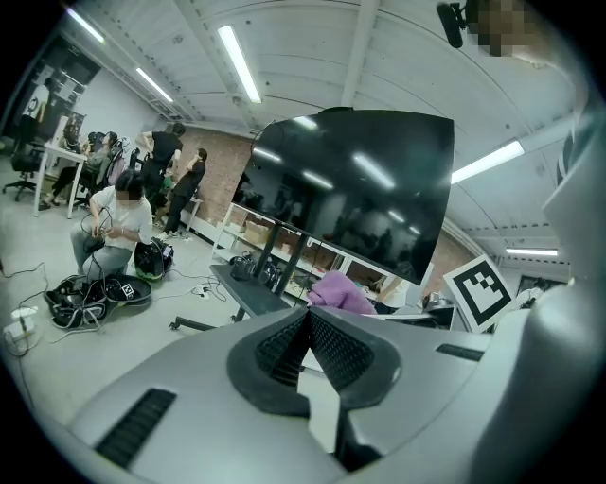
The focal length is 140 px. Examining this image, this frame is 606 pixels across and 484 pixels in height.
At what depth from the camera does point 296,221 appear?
2.224ft

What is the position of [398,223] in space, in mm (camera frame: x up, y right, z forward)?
(52, 329, 447)

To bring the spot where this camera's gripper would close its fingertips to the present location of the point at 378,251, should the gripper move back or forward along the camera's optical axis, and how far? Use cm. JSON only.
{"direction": "forward", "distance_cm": 36.4}

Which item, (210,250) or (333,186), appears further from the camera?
(210,250)

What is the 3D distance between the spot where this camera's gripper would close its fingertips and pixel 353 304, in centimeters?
8.5

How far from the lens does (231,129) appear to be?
2.890 m

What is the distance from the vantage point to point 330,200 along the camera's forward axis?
59.8cm

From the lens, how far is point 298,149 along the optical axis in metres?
0.742

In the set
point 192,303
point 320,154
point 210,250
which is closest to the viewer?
point 320,154

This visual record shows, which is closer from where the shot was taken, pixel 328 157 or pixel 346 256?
pixel 328 157

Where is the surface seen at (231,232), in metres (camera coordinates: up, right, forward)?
(0.102, -1.160, 2.143)

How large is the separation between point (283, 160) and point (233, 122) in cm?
365.8

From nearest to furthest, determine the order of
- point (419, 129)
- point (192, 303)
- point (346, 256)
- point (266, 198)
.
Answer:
point (419, 129)
point (266, 198)
point (192, 303)
point (346, 256)

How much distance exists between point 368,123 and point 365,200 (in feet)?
1.363

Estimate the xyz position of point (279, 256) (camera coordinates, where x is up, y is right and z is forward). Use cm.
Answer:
(-27.1, -36.0, 208.9)

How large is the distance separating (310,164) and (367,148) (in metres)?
0.290

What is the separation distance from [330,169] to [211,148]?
12.881 feet

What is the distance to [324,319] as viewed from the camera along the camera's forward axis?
0.284 feet

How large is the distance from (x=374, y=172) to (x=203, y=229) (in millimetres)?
3477

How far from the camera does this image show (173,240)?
1953mm

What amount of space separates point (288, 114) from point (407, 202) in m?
2.928

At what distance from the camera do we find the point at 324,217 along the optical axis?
60.6cm

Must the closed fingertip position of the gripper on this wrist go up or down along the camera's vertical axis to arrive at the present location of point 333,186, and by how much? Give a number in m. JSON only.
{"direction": "up", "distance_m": 0.281}

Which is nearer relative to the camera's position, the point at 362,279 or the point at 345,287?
the point at 345,287

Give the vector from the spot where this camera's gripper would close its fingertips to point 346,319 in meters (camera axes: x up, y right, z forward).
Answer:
(0.000, 0.019, -0.026)

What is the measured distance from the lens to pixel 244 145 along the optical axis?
290.9cm

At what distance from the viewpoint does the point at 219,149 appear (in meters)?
2.919
